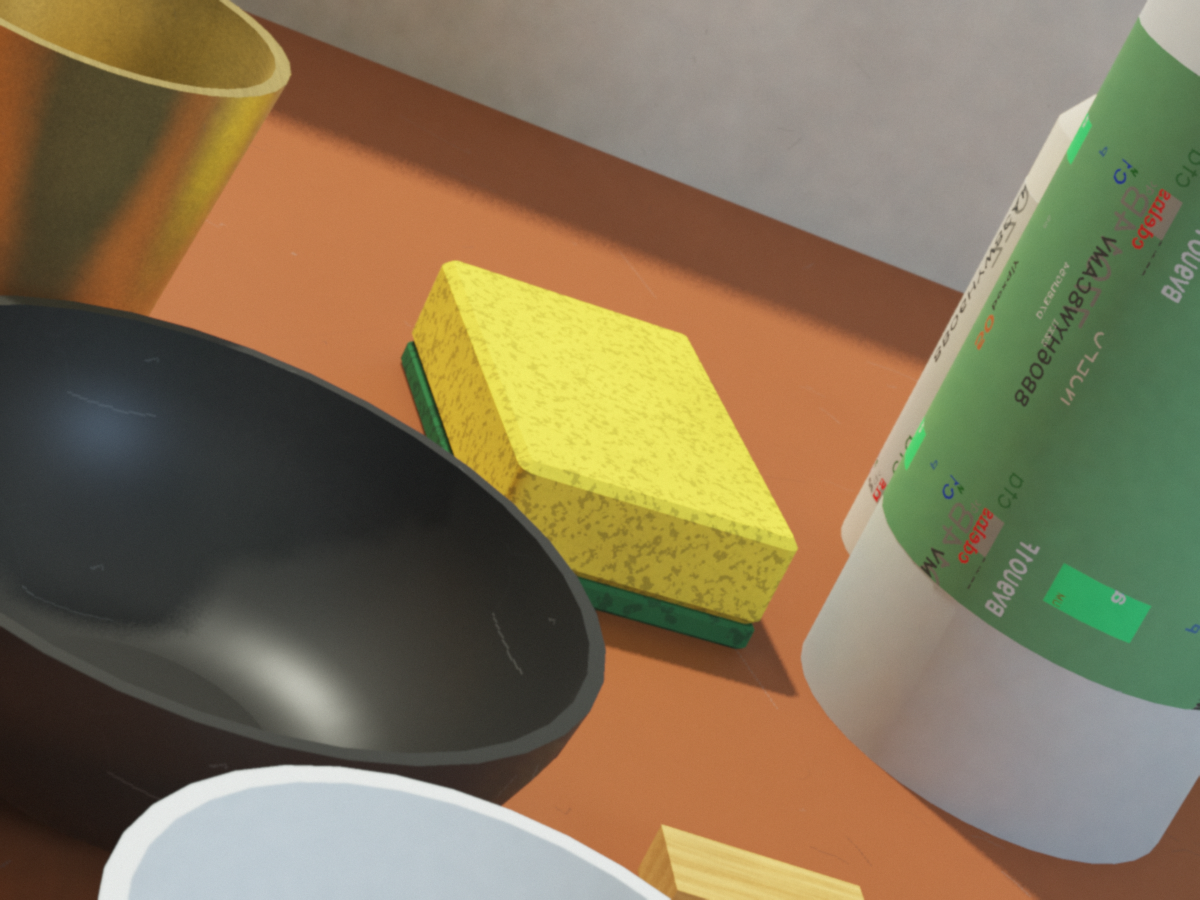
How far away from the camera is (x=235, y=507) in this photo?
0.51m

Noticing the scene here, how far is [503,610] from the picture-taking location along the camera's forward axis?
49.3 centimetres

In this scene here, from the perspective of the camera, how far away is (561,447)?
1.920 feet

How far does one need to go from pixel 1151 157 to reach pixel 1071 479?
0.212ft

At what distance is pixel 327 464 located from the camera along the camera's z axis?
513 millimetres

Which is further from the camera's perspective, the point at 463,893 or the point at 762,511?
the point at 762,511

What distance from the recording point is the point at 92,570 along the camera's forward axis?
49.9 centimetres

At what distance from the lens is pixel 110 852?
432 mm

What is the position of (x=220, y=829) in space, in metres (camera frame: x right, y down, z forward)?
(-0.044, 0.044, 0.328)

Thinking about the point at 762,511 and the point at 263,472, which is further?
the point at 762,511

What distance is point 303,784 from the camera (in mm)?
336

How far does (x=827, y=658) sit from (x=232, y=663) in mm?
152

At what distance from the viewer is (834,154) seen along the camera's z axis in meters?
0.89

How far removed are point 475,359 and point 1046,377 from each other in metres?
0.13

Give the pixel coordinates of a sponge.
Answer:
(602,450)

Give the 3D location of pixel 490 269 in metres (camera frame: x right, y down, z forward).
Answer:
(-0.029, -0.048, 0.747)

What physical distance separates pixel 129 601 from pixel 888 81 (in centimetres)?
44.4

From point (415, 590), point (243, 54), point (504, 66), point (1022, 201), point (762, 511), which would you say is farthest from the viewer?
point (504, 66)
